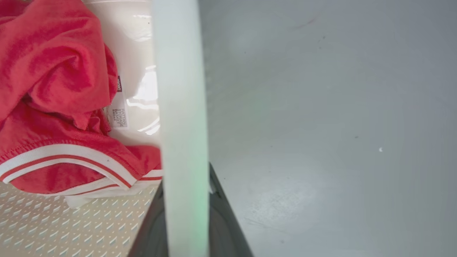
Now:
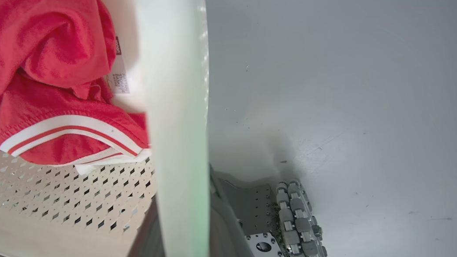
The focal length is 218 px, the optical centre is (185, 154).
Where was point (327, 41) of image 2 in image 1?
[329, 216]
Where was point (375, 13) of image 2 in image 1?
[399, 192]
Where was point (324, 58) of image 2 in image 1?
[323, 234]
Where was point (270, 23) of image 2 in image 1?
[248, 182]
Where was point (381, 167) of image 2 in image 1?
out of view
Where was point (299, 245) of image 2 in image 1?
out of view
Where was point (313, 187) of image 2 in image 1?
out of view
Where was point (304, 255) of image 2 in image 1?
out of view
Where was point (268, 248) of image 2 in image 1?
out of view
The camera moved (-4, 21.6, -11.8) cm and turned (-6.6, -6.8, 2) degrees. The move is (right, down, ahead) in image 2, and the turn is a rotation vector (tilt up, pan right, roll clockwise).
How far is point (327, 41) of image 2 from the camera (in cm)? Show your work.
Same point in image 1: (329, 216)
Lens distortion: small
Without the rotation = (329, 216) rotated by (6.6, 6.8, -2) degrees = (367, 188)
Disparity in y = 188 − 41 = 147 px
Pixels from centre = 188 − 154 = 34 px
Depth = (focal length × move down − pixels from centre × move ahead) / disparity = (218 × 21.6 − 34 × (-11.8)) / 147 = (4708.8 − (-401.2)) / 147 = 5110 / 147 = 34.8 cm
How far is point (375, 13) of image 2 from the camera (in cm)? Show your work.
Same point in image 1: (399, 192)
Lens distortion: too large to triangulate
Depth ≈ 30.4 cm
